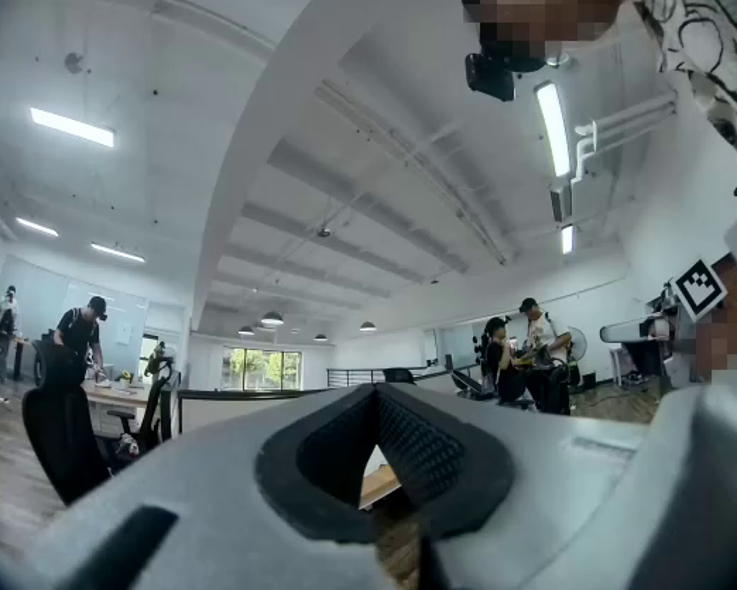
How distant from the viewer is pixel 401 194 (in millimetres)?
3158

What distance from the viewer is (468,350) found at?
23.063ft

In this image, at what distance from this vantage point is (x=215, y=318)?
6155 mm

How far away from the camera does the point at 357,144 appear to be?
226.4cm

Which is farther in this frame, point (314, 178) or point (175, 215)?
point (175, 215)

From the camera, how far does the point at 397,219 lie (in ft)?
12.570

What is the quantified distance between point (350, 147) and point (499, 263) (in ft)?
15.949

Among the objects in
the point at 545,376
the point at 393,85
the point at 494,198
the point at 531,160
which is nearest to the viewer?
the point at 545,376

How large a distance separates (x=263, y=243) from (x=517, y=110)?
4.930m

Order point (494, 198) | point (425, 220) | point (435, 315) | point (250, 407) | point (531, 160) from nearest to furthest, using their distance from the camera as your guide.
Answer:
point (250, 407)
point (531, 160)
point (494, 198)
point (425, 220)
point (435, 315)

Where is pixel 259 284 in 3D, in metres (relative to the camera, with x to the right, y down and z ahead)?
(-3.181, -0.283, 5.828)

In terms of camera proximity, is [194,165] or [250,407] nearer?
[250,407]

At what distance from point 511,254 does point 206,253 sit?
6.029 metres

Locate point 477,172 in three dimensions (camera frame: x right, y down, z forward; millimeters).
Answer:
(1532, -1692, 2519)

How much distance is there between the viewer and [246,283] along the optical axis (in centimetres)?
559.2

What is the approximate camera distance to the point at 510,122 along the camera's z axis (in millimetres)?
1691

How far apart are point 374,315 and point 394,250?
339.3 centimetres

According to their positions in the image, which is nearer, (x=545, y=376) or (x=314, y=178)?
(x=545, y=376)

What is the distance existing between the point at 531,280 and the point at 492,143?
4127 millimetres

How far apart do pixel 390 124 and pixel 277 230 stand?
117.88 inches

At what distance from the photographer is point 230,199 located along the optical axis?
1.158 meters

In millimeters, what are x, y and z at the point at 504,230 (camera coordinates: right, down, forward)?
(2837, -1310, 3882)

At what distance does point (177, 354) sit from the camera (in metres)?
4.040
